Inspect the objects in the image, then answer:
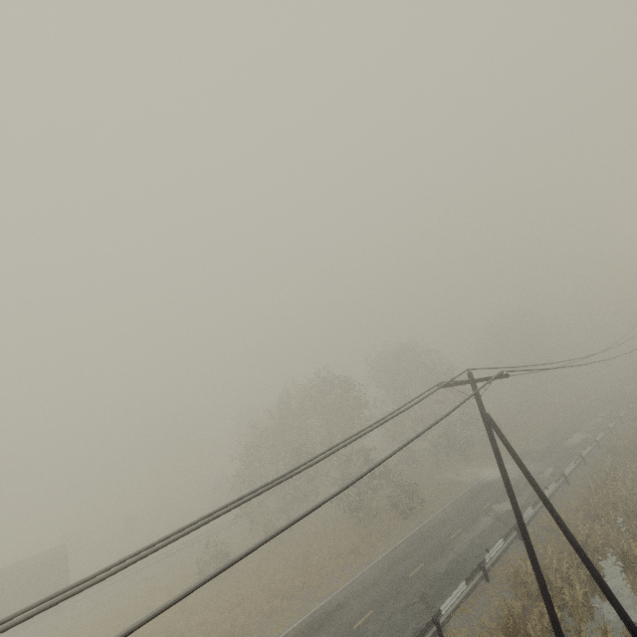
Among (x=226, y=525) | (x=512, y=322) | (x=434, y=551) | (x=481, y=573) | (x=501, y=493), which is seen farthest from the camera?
(x=512, y=322)

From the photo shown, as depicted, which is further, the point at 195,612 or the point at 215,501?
the point at 215,501

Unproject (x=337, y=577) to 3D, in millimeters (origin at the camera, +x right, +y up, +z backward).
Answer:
(1410, -18838, -23141)

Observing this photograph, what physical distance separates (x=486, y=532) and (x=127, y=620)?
27812 millimetres

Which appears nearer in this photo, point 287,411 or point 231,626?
point 231,626

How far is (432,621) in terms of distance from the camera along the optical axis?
1588 centimetres

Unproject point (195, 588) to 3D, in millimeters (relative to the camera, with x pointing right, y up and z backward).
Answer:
(-1622, -3566, -4203)

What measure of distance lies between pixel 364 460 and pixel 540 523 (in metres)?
14.1

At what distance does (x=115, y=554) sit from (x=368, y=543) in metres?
34.6

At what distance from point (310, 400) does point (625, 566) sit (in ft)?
79.9

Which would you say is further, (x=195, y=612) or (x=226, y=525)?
(x=226, y=525)

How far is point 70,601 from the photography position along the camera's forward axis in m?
29.5

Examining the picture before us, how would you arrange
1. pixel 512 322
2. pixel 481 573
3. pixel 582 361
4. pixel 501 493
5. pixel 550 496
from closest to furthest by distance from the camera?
pixel 481 573
pixel 550 496
pixel 501 493
pixel 512 322
pixel 582 361

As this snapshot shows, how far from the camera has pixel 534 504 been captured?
80.3 ft

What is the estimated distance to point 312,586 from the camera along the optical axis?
73.8ft
